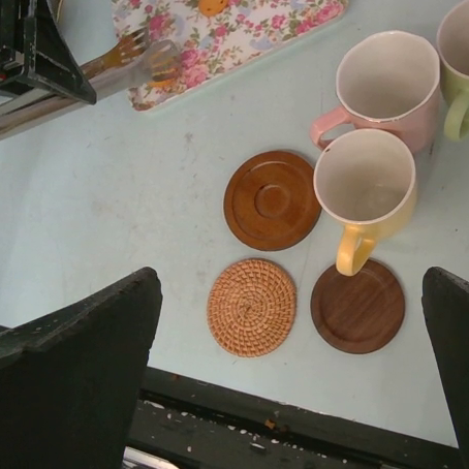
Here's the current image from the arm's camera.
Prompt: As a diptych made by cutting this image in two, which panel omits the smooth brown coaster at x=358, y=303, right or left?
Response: left

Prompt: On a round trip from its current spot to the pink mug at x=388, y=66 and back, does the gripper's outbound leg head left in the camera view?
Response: no

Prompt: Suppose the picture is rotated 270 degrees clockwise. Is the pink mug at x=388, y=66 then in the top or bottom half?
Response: top

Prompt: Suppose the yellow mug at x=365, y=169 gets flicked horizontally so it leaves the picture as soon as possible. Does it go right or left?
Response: right

